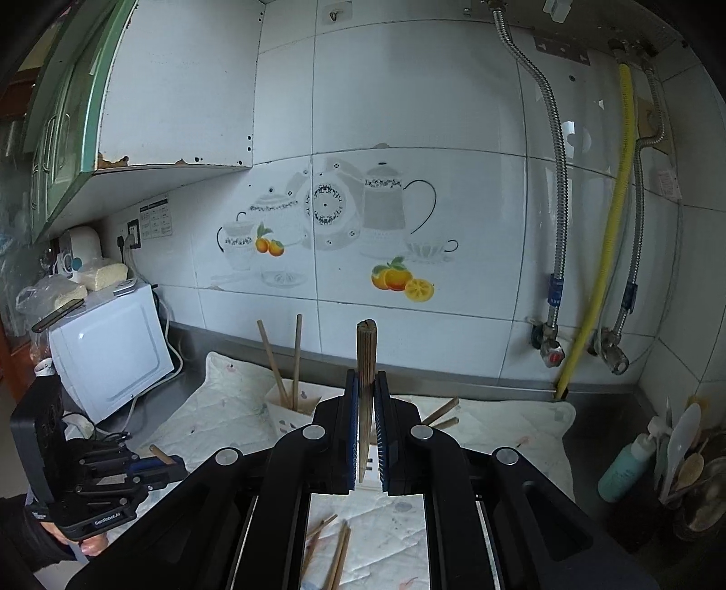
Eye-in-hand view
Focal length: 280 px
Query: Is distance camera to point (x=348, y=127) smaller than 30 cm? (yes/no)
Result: no
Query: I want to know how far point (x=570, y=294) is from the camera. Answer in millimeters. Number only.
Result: 347
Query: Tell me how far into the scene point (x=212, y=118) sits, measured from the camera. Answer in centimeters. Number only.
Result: 32
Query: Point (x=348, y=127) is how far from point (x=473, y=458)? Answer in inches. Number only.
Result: 17
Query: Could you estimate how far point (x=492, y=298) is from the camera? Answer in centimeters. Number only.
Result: 39
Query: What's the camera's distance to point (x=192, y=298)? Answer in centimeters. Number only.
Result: 61
